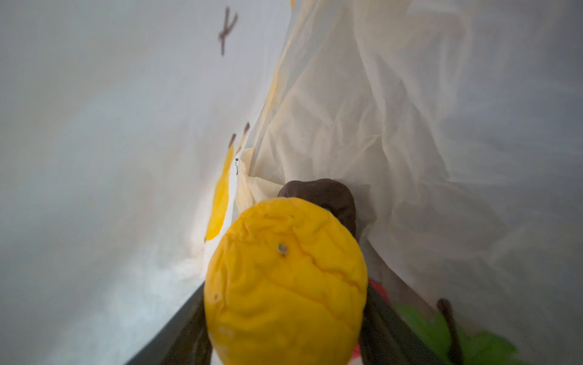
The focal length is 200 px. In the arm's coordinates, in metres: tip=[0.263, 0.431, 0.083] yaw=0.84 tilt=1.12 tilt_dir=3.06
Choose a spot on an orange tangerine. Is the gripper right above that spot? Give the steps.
Orange tangerine: pixel (283, 278)
Where the gripper would land: (288, 293)
Error right in the image ≈ 0.022 m (measured in the arm's xy plane; from this camera angle, the point appears left of the landing spot)
Error up in the image ≈ 0.009 m
Image right, in the arm's axes = (cos(yaw), sin(yaw)) = (cos(0.84), sin(0.84)) = (0.667, 0.745)
Image up, in the arm's axes = (-sin(yaw), cos(yaw)) = (-0.745, 0.667)
Move = error right × image right + error up × image up = 0.022 × (0.667, 0.745) + 0.009 × (-0.745, 0.667) = (0.008, 0.022) m
Goal = tip + move = (0.263, 0.431) + (0.008, 0.022) = (0.271, 0.453) m
Distance to move = √(0.008² + 0.022²) = 0.023 m
Lined up (within 0.02 m)? 0.023 ≥ 0.02, so no
